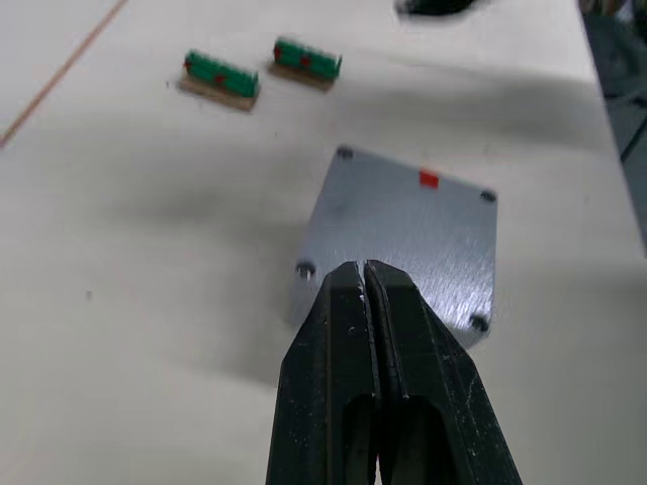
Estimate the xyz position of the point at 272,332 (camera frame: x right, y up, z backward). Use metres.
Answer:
(-0.024, -0.043, -0.186)

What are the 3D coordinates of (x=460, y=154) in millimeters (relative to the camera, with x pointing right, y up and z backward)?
(92, 59, -268)

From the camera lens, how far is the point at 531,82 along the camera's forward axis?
32.8 cm

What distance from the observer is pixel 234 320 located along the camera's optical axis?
0.186 m

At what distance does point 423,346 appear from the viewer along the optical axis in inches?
2.55

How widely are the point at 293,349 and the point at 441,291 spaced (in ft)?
0.316

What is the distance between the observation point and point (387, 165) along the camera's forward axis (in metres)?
0.177

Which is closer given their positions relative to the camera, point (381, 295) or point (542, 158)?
point (381, 295)

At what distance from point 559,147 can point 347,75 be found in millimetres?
165

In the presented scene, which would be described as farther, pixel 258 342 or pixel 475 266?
pixel 258 342

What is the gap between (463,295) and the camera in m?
0.150

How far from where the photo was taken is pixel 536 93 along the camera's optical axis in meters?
0.320

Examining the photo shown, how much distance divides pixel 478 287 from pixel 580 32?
377mm

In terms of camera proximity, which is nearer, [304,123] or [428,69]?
[304,123]

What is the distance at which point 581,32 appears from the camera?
15.26 inches

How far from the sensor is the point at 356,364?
0.061m

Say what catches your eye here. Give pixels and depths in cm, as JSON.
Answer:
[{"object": "flat grey lid", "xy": [403, 237], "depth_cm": 15.9}]

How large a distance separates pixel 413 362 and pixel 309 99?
9.54 inches
